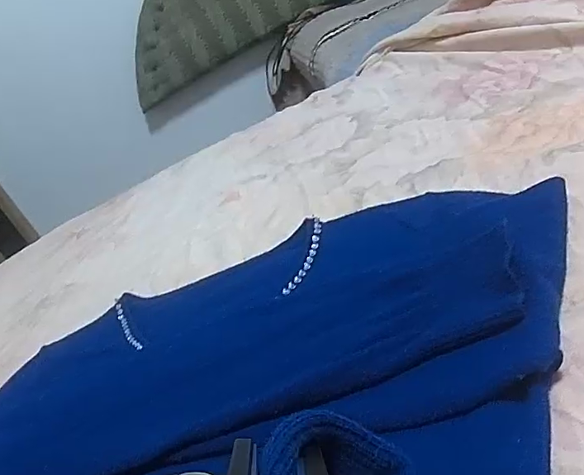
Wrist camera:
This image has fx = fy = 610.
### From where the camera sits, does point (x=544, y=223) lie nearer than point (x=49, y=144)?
yes

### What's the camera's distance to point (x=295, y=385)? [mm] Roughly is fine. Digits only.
306

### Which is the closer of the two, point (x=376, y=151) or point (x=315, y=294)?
point (x=315, y=294)

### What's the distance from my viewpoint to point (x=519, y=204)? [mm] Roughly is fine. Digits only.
335

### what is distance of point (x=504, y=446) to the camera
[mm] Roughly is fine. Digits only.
223

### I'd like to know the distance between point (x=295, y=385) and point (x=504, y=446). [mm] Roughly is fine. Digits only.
117

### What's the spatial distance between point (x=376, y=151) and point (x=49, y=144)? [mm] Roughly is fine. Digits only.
1227

